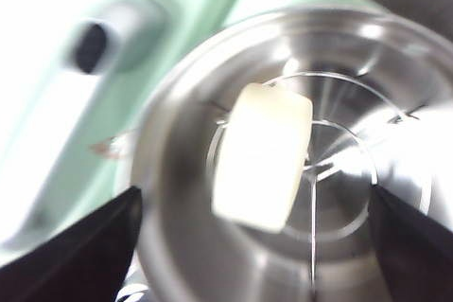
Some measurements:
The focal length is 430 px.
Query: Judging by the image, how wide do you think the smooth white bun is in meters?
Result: approximately 0.037 m
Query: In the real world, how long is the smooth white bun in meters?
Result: approximately 0.063 m
